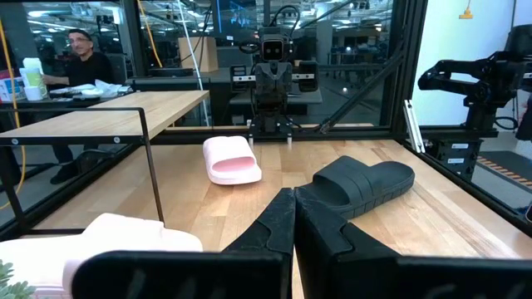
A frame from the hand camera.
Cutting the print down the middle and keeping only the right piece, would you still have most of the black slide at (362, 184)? yes
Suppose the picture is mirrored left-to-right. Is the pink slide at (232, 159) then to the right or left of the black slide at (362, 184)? right
